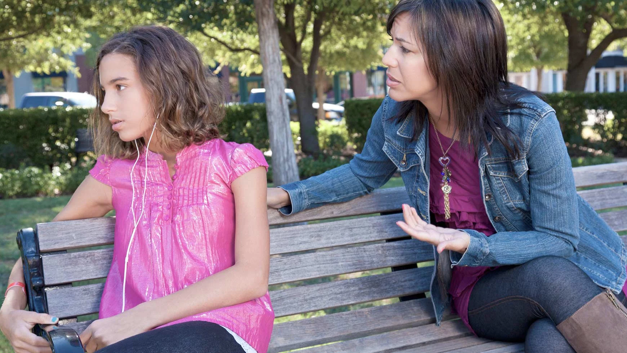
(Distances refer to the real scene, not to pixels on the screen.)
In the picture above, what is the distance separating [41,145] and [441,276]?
986cm

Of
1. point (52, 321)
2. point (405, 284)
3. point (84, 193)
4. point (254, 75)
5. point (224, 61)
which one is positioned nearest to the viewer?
point (52, 321)

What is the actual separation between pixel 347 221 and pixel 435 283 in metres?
0.47

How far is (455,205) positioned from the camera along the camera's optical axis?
2404mm

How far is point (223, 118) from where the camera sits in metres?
2.35

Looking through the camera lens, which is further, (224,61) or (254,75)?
(254,75)

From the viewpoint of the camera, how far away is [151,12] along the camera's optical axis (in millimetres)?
9016

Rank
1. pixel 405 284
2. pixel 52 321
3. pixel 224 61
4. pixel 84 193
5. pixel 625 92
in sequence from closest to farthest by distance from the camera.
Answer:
pixel 52 321, pixel 84 193, pixel 405 284, pixel 625 92, pixel 224 61

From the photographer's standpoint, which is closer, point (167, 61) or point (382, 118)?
point (167, 61)

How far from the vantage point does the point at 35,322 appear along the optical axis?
1.92 m

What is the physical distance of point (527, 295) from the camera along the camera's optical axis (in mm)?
2137

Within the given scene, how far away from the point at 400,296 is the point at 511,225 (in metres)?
0.68

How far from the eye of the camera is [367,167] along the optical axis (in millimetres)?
2674

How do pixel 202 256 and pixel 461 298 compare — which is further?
pixel 461 298

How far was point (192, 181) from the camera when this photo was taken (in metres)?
2.08

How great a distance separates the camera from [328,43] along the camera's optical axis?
1376 centimetres

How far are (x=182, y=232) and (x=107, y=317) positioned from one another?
0.36 m

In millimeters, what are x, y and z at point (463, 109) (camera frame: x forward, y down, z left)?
(2215, -243, -541)

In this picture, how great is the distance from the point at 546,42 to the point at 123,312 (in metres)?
17.1

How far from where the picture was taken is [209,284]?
189 cm

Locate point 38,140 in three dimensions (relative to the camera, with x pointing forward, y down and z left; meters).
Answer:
(10.76, -0.63, 4.82)

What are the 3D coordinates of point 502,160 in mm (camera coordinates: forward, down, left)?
(2244, -58, -693)

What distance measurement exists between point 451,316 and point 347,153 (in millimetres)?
9020
